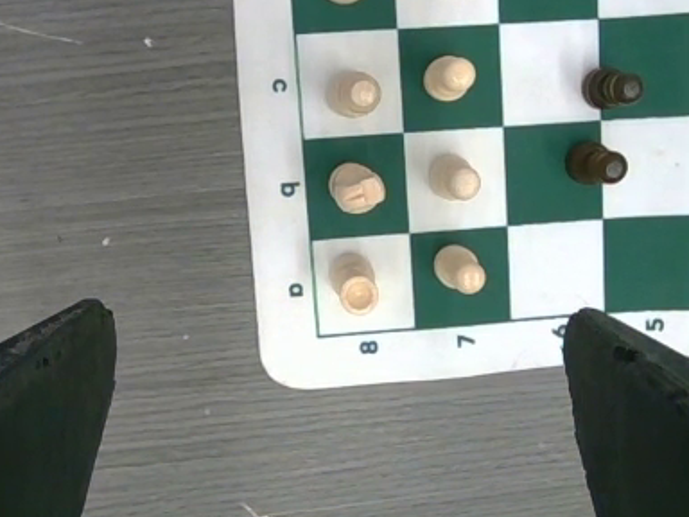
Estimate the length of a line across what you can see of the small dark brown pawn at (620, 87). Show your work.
Real size ≈ 2.2 cm
Edges: (582, 87), (643, 87)
Size in pixels = 643 − 582 = 61 px
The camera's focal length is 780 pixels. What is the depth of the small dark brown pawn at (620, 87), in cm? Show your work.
Distance from the camera = focal length × real size / size in pixels = 780 × 2.2 / 61 = 28.1 cm
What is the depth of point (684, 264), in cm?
29.7
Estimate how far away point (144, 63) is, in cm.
27.3
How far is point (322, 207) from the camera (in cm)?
28.5
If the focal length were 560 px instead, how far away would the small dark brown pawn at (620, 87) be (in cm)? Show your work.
Distance from the camera = focal length × real size / size in pixels = 560 × 2.2 / 61 = 20.2 cm
